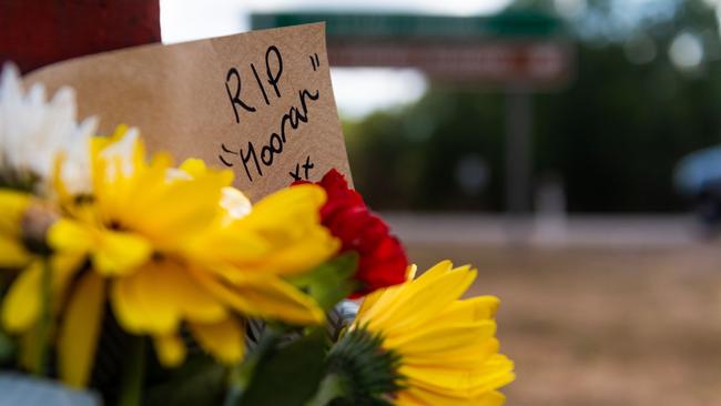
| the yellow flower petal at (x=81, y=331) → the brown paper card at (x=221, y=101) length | 5.0 in |
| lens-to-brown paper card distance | 30.1 in |
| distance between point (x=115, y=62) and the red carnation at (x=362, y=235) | 5.6 in |
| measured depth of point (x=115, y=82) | 29.8 in |
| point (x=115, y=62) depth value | 29.9 in |
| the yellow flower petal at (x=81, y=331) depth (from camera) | 28.6 in |
